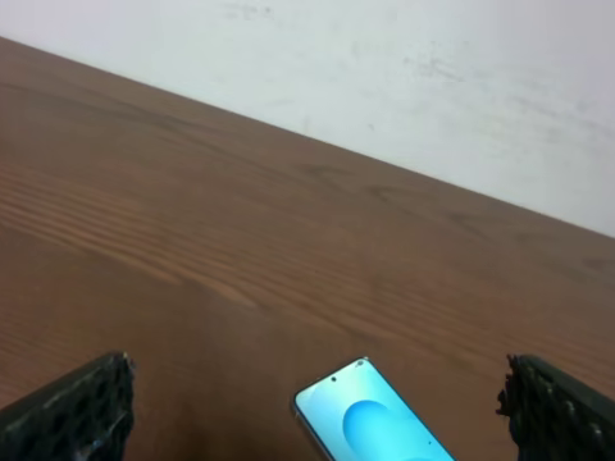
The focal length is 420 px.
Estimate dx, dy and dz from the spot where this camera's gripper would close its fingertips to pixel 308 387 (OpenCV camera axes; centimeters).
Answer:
(-0.1, 7.0, 18.1)

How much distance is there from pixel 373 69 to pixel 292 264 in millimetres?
307

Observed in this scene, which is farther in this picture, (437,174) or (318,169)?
(437,174)

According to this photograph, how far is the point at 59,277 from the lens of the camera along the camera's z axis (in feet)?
0.963

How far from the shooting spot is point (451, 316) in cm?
37.4

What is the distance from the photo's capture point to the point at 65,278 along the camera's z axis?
294mm

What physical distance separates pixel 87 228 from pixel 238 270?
4.94 inches

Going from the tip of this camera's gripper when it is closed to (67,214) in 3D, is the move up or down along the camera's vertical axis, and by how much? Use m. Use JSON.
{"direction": "up", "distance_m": 0.047}

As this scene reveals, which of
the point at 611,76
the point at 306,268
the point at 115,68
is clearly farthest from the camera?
the point at 115,68

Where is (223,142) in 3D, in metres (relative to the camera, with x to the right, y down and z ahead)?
(-0.103, -0.108, 0.518)

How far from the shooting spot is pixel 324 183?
0.504 m

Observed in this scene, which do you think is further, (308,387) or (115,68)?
(115,68)

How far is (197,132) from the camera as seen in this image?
522 mm

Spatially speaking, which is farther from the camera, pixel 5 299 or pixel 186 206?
pixel 186 206

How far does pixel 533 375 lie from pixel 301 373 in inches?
8.61

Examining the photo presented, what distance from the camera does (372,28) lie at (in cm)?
51.1

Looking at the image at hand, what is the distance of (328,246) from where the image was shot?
1.335 feet

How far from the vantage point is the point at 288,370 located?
0.930 ft

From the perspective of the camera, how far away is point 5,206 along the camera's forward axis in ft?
1.092

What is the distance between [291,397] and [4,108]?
0.429 metres

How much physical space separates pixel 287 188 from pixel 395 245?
0.135 metres

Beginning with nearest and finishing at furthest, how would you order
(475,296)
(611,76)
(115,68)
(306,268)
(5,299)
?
1. (5,299)
2. (306,268)
3. (475,296)
4. (611,76)
5. (115,68)

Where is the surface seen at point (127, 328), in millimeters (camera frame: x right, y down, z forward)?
(-118, 65, 276)

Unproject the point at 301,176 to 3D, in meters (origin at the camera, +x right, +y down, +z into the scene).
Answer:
(-0.006, -0.066, 0.507)

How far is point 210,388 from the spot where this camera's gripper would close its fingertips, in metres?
0.185

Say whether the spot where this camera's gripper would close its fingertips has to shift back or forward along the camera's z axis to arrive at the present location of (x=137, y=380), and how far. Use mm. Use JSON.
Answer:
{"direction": "forward", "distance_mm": 154}

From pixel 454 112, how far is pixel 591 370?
13.67 inches
